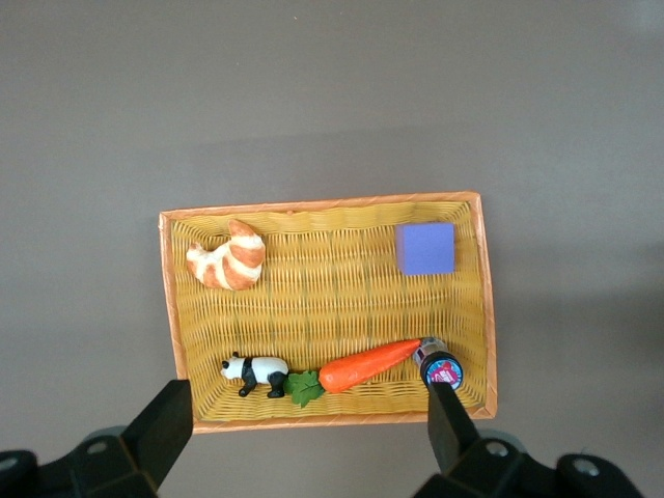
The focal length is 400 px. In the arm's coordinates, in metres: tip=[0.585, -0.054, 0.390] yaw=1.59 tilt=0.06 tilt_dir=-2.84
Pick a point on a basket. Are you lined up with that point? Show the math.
Basket: pixel (330, 298)
Where the gripper would land: (333, 290)
Offset right in the picture ≈ -0.004 m
Offset up in the picture ≈ -0.011 m
Picture right, in the arm's axes = (cos(yaw), sin(yaw)) = (cos(1.59), sin(1.59)) = (-0.019, 1.000)
Picture up, in the arm's axes = (-sin(yaw), cos(yaw)) = (-1.000, -0.019)
Move = offset right × picture right + offset up × picture up = -0.004 × (-0.019, 1.000) + (-0.011) × (-1.000, -0.019) = (0.011, -0.004) m
Target = tip + move = (0.585, -0.054) + (0.011, -0.004) = (0.596, -0.058) m
Length of the move = √(0.011² + (-0.004)²) = 0.012 m
Lined up (within 0.02 m)? 0.012 < 0.02, so yes
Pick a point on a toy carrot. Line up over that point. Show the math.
Toy carrot: pixel (351, 370)
Where the gripper would land: (333, 290)
Offset right in the picture ≈ 0.022 m
Offset up in the picture ≈ -0.104 m
Picture right, in the arm's axes = (cos(yaw), sin(yaw)) = (cos(1.59), sin(1.59)) = (-0.019, 1.000)
Picture up, in the arm's axes = (-sin(yaw), cos(yaw)) = (-1.000, -0.019)
Move = offset right × picture right + offset up × picture up = 0.022 × (-0.019, 1.000) + (-0.104) × (-1.000, -0.019) = (0.104, 0.024) m
Target = tip + move = (0.585, -0.054) + (0.104, 0.024) = (0.689, -0.030) m
Length of the move = √(0.104² + 0.024²) = 0.107 m
Lined up already (within 0.02 m)? 0.107 ≥ 0.02, so no
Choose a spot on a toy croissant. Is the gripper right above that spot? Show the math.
Toy croissant: pixel (231, 267)
Where the gripper would land: (333, 290)
Offset right in the picture ≈ -0.125 m
Offset up in the picture ≈ 0.036 m
Picture right, in the arm's axes = (cos(yaw), sin(yaw)) = (cos(1.59), sin(1.59)) = (-0.019, 1.000)
Picture up, in the arm's axes = (-sin(yaw), cos(yaw)) = (-1.000, -0.019)
Move = offset right × picture right + offset up × picture up = -0.125 × (-0.019, 1.000) + 0.036 × (-1.000, -0.019) = (-0.034, -0.126) m
Target = tip + move = (0.585, -0.054) + (-0.034, -0.126) = (0.551, -0.180) m
Length of the move = √((-0.034)² + (-0.126)²) = 0.131 m
Lined up (within 0.02 m)? 0.131 ≥ 0.02, so no
